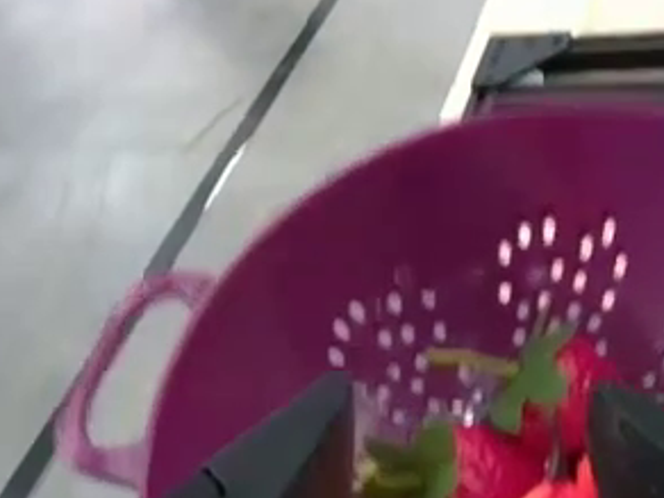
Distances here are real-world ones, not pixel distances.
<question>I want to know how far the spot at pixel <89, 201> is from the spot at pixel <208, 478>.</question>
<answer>2.202 m</answer>
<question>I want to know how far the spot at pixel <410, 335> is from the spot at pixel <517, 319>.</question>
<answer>0.029 m</answer>
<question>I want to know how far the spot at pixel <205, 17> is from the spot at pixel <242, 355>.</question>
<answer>2.726 m</answer>
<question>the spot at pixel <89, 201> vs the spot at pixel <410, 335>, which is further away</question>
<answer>the spot at pixel <89, 201></answer>
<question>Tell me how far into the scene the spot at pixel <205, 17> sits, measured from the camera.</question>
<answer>2.722 m</answer>
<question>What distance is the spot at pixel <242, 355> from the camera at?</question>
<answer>0.167 m</answer>
